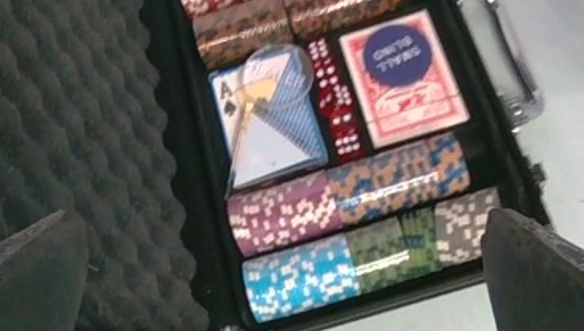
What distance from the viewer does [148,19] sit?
50.6cm

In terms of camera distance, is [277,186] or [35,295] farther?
[277,186]

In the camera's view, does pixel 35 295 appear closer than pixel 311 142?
Yes

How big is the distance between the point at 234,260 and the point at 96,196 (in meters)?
0.106

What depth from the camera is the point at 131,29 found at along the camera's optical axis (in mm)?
487

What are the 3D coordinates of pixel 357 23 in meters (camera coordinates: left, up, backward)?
(-0.047, 0.104, -0.494)

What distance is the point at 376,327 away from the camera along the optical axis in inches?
17.59

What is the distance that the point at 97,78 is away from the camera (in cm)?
41.2

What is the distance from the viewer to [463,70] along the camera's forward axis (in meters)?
0.455

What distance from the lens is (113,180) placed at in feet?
1.273

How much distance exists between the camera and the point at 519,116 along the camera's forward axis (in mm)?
472

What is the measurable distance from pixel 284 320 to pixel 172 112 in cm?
16.4

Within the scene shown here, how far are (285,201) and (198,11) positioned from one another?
16.8 cm

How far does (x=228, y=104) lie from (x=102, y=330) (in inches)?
8.15

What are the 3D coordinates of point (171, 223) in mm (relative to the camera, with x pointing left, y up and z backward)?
(77, -37, -438)

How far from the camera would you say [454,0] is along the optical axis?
1.562 ft

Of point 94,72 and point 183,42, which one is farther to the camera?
point 183,42

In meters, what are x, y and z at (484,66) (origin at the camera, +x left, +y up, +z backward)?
(-0.129, 0.067, -0.456)

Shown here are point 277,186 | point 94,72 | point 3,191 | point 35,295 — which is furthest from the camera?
point 277,186

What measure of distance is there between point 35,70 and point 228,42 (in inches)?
6.64

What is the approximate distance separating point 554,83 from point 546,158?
0.057m

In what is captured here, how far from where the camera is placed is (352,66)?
0.484 m

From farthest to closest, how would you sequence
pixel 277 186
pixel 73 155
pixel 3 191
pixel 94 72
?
pixel 277 186 → pixel 94 72 → pixel 73 155 → pixel 3 191
